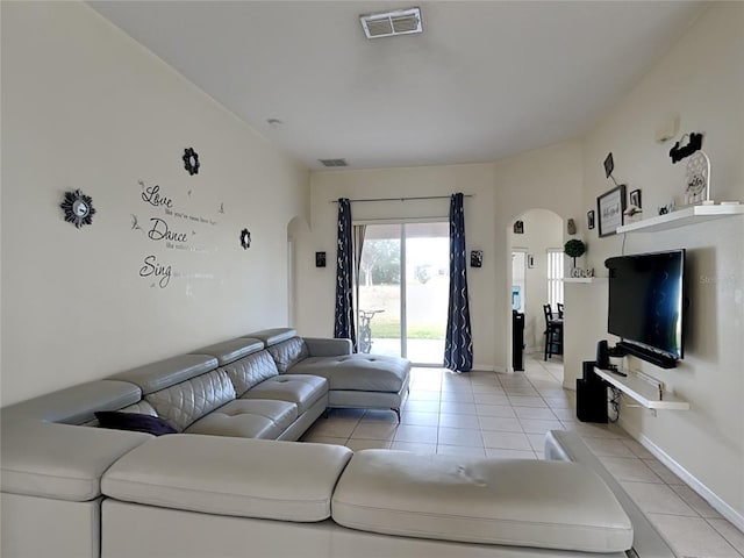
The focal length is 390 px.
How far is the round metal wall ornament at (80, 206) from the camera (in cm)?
221.5
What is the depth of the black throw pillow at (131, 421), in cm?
185.2
